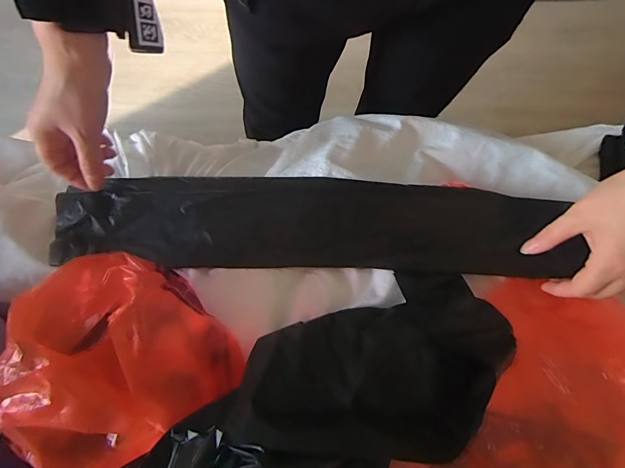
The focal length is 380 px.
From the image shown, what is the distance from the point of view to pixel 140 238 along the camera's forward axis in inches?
14.73

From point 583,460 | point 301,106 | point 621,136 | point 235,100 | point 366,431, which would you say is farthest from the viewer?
point 235,100

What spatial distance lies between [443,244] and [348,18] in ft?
1.014

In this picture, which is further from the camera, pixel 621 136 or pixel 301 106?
pixel 301 106

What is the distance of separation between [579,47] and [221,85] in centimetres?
124.2

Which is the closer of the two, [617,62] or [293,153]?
[293,153]

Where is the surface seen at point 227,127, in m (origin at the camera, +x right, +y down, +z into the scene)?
(-0.267, -0.336, 1.185)

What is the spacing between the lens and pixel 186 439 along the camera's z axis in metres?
0.257

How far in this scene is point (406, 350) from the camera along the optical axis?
0.992 feet

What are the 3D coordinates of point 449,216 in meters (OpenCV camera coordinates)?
(0.136, -0.018, 0.373)

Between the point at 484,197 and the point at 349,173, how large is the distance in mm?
137

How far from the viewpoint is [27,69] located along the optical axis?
1.290 metres

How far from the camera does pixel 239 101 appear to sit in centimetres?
119.6

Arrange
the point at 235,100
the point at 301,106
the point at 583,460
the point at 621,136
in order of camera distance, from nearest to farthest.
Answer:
the point at 583,460
the point at 621,136
the point at 301,106
the point at 235,100

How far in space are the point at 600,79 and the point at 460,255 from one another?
1.362 metres

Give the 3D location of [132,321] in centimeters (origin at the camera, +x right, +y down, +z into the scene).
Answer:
(-12.5, 6.1, 25.9)

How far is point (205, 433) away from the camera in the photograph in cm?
25.5

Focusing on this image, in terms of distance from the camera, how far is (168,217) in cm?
37.7

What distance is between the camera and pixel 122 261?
0.301 m

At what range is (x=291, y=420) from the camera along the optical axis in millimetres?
247

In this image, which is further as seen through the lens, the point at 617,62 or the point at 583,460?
the point at 617,62

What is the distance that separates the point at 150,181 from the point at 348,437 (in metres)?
0.305

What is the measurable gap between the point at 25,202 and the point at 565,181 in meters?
0.593
